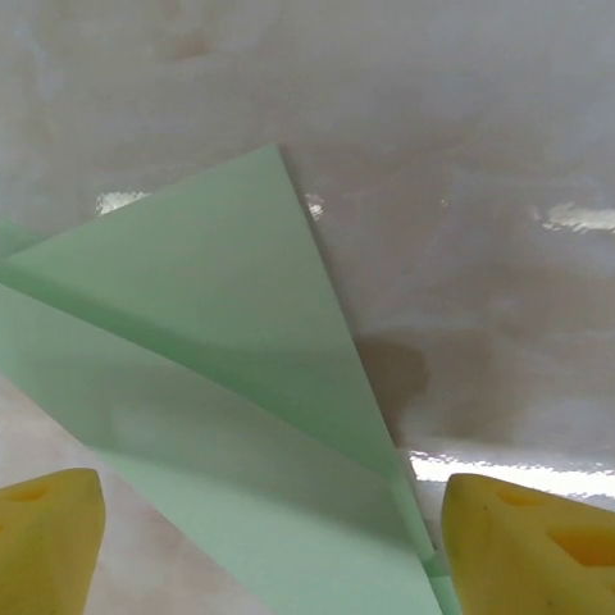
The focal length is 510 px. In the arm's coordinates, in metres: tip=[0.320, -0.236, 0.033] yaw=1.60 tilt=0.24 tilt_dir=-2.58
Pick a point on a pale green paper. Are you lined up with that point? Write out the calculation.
Pale green paper: pixel (305, 524)
Spot straight below the gripper: (284, 446)
Error right in the image ≈ 0.005 m
Error up in the image ≈ -0.020 m
Image right, in the arm's axes = (cos(yaw), sin(yaw)) = (cos(1.60), sin(1.60)) = (-0.029, 1.000)
Image up, in the arm's axes = (-sin(yaw), cos(yaw)) = (-1.000, -0.029)
Move = error right × image right + error up × image up = 0.005 × (-0.029, 1.000) + (-0.020) × (-1.000, -0.029) = (0.020, 0.006) m
New position = tip + move = (0.320, -0.236) + (0.020, 0.006) = (0.340, -0.230) m
Length of the move = √(0.020² + 0.006²) = 0.021 m
Lined up (within 0.02 m)? 0.021 ≥ 0.02, so no
